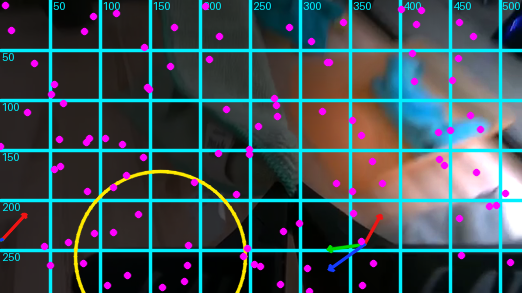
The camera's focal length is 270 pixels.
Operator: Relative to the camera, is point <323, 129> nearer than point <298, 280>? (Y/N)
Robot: N.
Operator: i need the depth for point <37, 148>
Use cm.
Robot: 31.8 cm.
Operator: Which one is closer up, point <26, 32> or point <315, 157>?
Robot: Point <315, 157>.
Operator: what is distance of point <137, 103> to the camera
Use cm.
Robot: 37.0 cm.
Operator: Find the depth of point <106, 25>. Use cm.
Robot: 47.0 cm.
